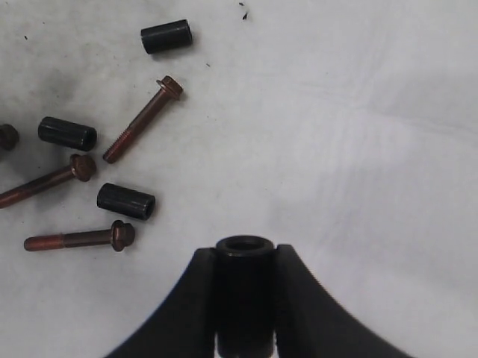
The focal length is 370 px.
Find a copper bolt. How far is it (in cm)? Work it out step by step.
Position in the image: (120, 235)
Endpoints: (42, 235), (134, 235)
Span in pixels = 134 - 42 = 92 px
True span ≈ 6.4 cm
Depth = focal length * true span / span in pixels = 370 * 6.4 / 92 = 25.7 cm
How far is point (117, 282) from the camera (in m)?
0.248
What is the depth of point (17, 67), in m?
0.267
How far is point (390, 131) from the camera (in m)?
0.251
